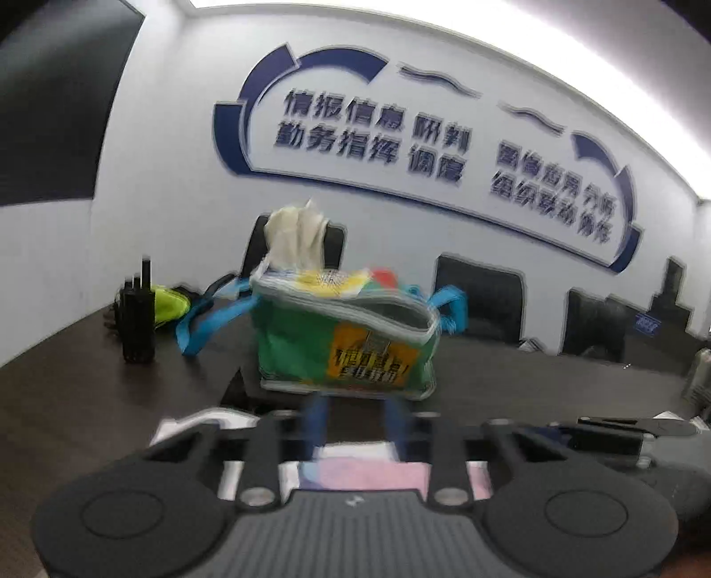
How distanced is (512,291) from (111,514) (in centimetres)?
168.9

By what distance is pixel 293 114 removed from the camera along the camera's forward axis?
203.3cm

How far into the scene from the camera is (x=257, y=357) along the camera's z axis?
0.557m

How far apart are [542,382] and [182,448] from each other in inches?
31.20

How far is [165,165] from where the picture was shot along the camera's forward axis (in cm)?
204.9

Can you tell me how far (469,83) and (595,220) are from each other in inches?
65.31

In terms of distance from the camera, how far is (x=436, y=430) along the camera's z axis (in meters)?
0.094

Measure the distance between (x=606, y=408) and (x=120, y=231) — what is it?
2762 millimetres

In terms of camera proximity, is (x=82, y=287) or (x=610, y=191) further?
(x=610, y=191)

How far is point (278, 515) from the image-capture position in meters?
0.052

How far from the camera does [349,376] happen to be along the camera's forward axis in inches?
19.14

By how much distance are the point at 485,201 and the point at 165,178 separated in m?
2.485

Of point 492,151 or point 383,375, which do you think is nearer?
point 383,375

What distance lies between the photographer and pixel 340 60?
1.906m

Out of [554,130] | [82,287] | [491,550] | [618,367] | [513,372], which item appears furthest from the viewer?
[554,130]

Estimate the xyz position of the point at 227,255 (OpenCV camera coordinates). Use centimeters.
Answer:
(-95.5, -49.5, 230.9)

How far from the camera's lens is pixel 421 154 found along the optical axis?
2.175 meters

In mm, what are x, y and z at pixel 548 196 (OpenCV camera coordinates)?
(1619, -1049, 2291)

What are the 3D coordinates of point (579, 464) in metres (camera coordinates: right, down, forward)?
(0.054, 0.034, 0.061)

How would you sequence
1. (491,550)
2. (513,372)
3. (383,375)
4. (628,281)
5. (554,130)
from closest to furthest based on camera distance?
1. (491,550)
2. (383,375)
3. (513,372)
4. (554,130)
5. (628,281)

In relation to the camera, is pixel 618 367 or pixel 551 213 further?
pixel 551 213

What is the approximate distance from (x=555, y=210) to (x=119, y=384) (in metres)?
3.005

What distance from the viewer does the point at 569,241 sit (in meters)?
2.411
